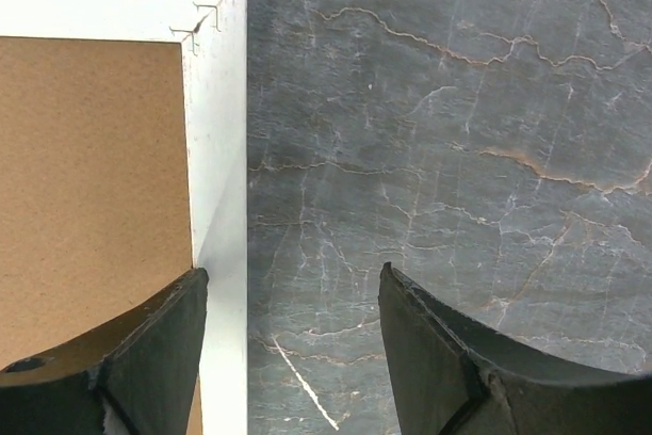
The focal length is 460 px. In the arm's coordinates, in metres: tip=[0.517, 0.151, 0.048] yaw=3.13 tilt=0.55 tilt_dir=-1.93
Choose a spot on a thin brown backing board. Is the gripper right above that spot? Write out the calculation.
Thin brown backing board: at (18, 192)
Spot straight below the gripper: (275, 237)
Offset right in the image ~ -0.080 m
Offset up in the image ~ 0.030 m
Image right, in the arm's axes = (cos(yaw), sin(yaw)) = (cos(3.13), sin(3.13)) = (-1.000, 0.012)
Image up, in the arm's axes = (-sin(yaw), cos(yaw)) = (-0.012, -1.000)
Move = offset right * image right + offset up * image up = -0.080 * (-1.000, 0.012) + 0.030 * (-0.012, -1.000) = (0.080, -0.031) m
New position = tip + move = (0.517, 0.151) + (0.080, -0.031) = (0.597, 0.120) m
Length of the move = sqrt(0.080**2 + (-0.031)**2) = 0.086 m
Lined up (within 0.02 m)? 0.086 >= 0.02, so no
